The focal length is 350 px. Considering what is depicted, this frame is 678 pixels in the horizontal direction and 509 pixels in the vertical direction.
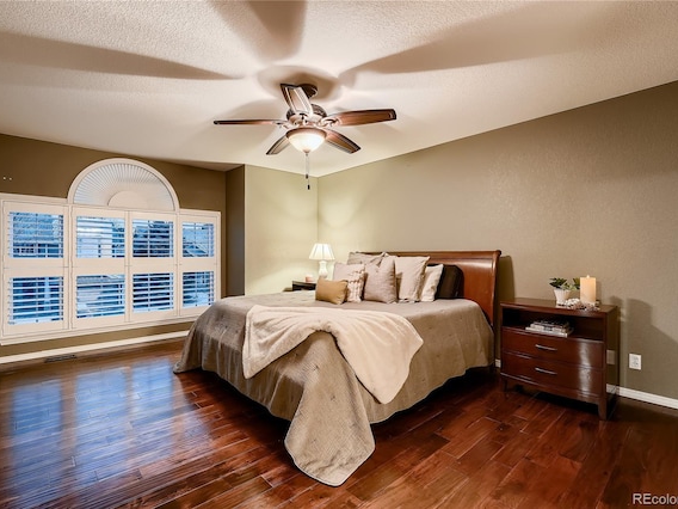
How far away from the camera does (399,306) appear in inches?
126

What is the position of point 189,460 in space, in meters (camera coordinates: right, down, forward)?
(-0.86, 1.18, 1.99)

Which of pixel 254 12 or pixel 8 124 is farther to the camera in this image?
pixel 8 124

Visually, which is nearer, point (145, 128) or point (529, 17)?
point (529, 17)

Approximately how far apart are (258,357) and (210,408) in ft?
2.20

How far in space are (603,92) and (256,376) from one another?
3525mm

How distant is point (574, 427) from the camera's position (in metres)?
2.45

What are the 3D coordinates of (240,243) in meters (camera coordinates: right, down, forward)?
(-1.46, -0.17, 5.15)

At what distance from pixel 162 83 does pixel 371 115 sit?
1610 millimetres

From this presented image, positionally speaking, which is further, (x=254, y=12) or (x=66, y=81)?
(x=66, y=81)

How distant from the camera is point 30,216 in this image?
390cm

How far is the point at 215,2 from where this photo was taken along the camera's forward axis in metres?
1.81

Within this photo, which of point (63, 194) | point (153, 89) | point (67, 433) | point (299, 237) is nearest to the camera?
point (67, 433)

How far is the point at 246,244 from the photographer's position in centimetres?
506

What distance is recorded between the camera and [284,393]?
87.5 inches

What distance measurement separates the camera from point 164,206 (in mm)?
4892

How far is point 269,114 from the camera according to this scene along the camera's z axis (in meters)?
3.28

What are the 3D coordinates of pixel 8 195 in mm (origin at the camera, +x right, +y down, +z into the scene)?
(-3632, -649, 3749)

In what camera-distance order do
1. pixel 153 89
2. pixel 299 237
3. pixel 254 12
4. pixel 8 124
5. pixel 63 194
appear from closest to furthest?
pixel 254 12
pixel 153 89
pixel 8 124
pixel 63 194
pixel 299 237

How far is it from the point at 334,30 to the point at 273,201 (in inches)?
137

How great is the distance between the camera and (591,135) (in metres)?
3.13

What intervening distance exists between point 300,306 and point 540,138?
2.77 metres

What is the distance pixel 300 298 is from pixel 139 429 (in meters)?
1.73
